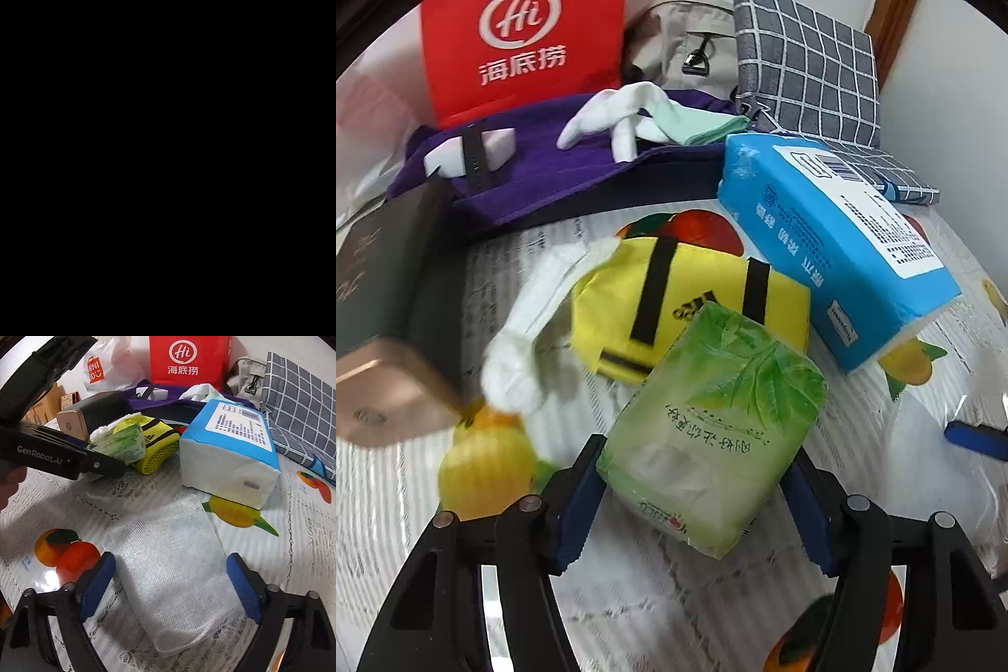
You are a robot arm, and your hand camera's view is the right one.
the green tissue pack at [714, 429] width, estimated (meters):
0.054
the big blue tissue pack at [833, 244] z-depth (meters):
0.132
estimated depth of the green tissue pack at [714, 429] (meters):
0.097
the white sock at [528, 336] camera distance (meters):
0.123
